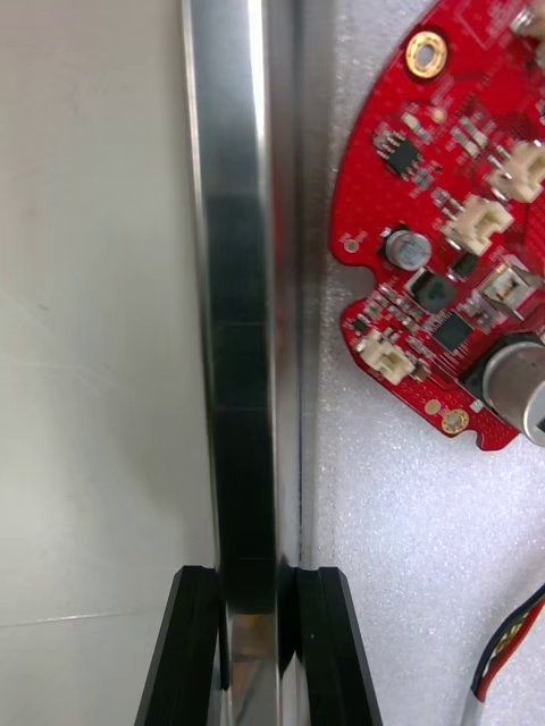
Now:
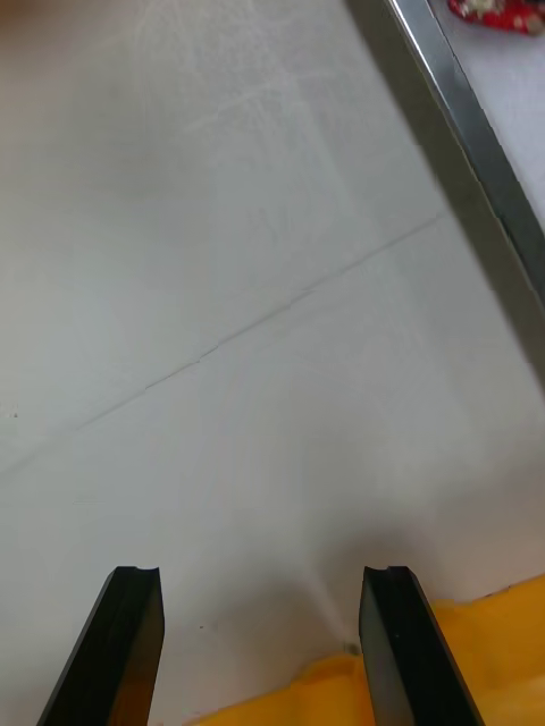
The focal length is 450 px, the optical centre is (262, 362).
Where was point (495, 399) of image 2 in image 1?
out of view
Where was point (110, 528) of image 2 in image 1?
out of view
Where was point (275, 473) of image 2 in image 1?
out of view
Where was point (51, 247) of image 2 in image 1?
out of view
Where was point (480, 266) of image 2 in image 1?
out of view
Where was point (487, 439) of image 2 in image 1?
out of view
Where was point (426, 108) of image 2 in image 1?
out of view
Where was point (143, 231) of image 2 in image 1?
out of view
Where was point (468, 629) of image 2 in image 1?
out of view
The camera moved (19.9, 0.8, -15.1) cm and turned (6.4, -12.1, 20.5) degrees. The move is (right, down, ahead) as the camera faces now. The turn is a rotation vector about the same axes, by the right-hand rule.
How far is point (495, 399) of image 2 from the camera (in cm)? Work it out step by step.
Same point in image 1: out of view, so can't triangulate
Estimated depth: about 21.8 cm
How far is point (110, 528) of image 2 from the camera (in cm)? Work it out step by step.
Same point in image 1: out of view, so can't triangulate
Estimated depth: about 25.4 cm
